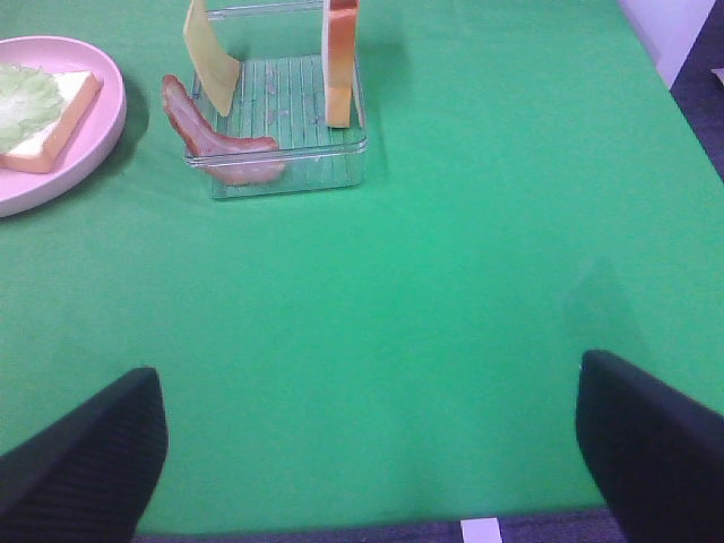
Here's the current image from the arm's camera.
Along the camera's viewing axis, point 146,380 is 110 mm out.
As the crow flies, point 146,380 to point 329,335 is 261 mm.
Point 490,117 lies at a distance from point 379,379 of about 256 mm.
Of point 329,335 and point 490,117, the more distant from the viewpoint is point 490,117.
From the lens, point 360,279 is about 393 mm away.
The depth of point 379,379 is 350 mm.
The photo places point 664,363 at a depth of 350 mm.
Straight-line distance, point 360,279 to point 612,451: 291 mm.
